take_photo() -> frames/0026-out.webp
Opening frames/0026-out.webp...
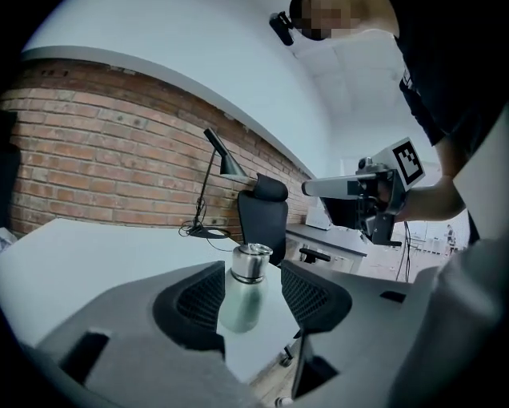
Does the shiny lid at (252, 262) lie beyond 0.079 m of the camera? yes
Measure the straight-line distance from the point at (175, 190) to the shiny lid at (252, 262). 0.560 m
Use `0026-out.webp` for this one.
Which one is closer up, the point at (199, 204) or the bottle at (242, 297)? the bottle at (242, 297)
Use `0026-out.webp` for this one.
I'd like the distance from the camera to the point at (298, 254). 1.632 m
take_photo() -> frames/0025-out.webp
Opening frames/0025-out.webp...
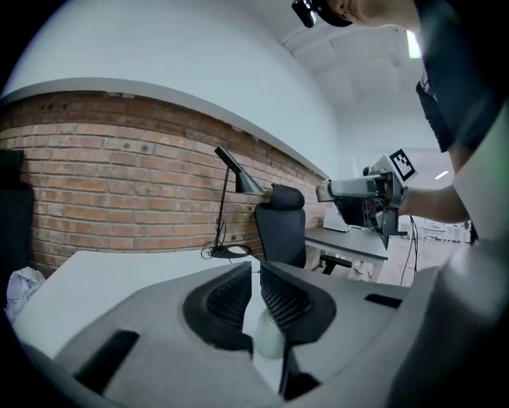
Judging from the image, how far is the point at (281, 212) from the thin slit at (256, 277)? 0.507 m
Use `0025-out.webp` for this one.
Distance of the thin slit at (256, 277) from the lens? 0.406 m
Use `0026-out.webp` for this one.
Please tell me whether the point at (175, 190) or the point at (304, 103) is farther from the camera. the point at (304, 103)
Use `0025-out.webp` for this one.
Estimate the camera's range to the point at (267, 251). 0.704 m
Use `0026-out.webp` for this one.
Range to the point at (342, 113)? 2.040 m
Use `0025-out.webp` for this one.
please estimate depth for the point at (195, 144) 0.528 m
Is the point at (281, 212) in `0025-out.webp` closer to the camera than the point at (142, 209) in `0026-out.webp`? no
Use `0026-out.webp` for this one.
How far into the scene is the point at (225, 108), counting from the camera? 0.555 m
